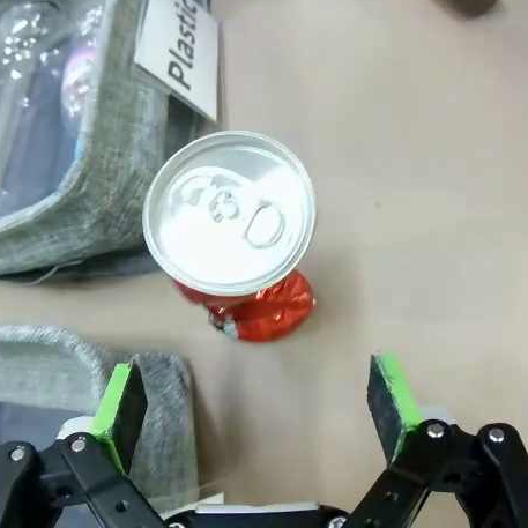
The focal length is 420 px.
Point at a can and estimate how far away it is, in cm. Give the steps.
Pixel: (229, 205)
Endpoints: (152, 255), (313, 194)
Apparent size = √((313 − 152)² + (255 − 194)²) = 172 px
Real size ≈ 5.0 cm
Depth = focal length × real size / apparent size = 420 × 5.0 / 172 = 12.2 cm
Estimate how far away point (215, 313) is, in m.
0.199
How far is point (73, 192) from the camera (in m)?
0.178
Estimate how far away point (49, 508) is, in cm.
8.6
